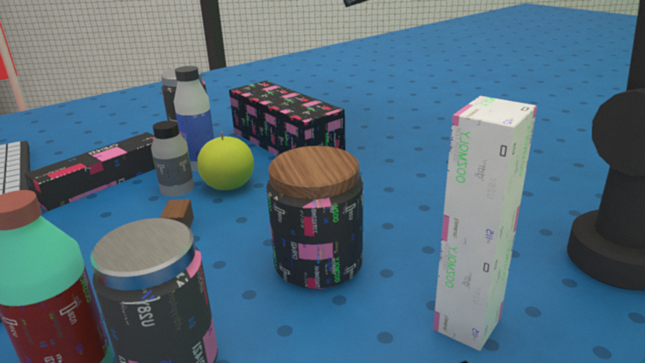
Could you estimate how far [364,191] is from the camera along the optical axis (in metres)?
0.64

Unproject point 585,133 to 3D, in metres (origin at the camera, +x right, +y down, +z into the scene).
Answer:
(0.405, -0.074, 0.774)

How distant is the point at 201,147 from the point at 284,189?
0.975 feet

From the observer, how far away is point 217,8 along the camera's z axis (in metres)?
2.08

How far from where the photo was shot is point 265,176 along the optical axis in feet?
2.25

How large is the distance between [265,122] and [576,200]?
1.387 feet

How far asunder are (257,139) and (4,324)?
47.0 centimetres

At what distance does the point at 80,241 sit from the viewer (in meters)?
0.56

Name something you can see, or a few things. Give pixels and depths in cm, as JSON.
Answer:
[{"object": "jar", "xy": [154, 294], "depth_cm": 32.7}, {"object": "bottle", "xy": [171, 160], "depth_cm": 62.0}, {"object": "box", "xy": [285, 118], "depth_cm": 68.8}]

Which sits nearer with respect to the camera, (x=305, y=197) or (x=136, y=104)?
(x=305, y=197)

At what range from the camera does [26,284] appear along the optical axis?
325 mm

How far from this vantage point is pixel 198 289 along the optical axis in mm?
354

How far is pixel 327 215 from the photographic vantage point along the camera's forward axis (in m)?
0.43

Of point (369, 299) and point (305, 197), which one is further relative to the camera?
point (369, 299)

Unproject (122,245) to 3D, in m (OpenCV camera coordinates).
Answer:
(-0.137, 0.044, 0.344)

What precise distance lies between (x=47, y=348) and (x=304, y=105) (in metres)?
0.46

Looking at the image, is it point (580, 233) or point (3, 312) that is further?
point (580, 233)

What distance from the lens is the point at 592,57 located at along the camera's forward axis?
1158mm
